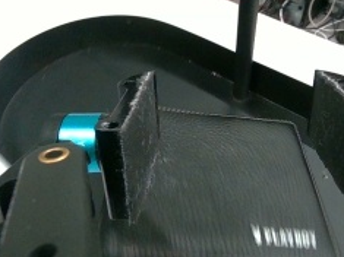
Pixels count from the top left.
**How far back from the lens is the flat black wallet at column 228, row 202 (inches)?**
7 inches

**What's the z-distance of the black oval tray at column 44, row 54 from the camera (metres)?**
0.26 metres

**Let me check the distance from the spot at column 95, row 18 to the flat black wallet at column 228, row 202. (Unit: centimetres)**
19 centimetres

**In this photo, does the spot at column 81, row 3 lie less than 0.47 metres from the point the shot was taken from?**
yes

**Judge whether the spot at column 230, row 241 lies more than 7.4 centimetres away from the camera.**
yes

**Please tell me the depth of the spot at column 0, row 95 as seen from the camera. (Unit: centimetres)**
24 centimetres

